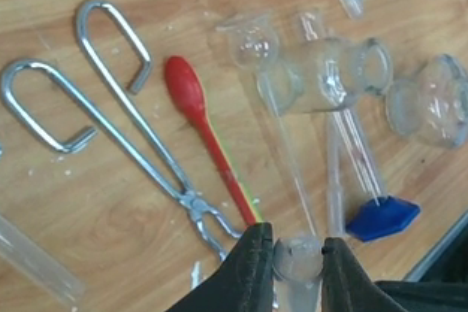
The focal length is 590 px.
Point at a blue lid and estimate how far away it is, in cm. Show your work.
Position in the image: (379, 218)
Endpoints: (345, 228), (419, 207)
Apparent size = sqrt((419 - 345)**2 + (228 - 207)**2) = 77 px
Actual size ~ 5.7 cm
Distance = focal length * actual size / apparent size = 590 * 5.7 / 77 = 43.7 cm
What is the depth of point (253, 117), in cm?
37.7
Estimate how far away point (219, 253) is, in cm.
35.1
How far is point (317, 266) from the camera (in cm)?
14.0
